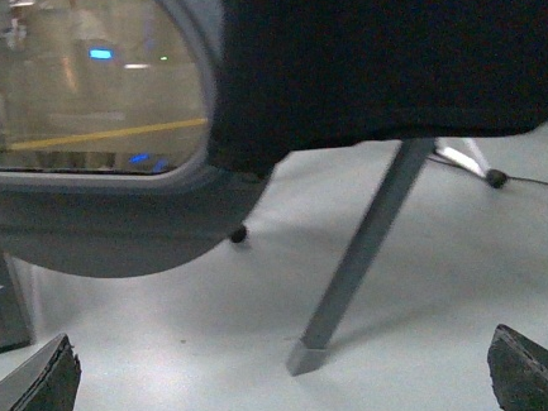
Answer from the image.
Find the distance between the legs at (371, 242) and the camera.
71.7 cm
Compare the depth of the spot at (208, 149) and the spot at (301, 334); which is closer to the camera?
the spot at (208, 149)
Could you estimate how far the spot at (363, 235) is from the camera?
71.8 cm
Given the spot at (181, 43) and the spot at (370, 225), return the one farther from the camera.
the spot at (370, 225)
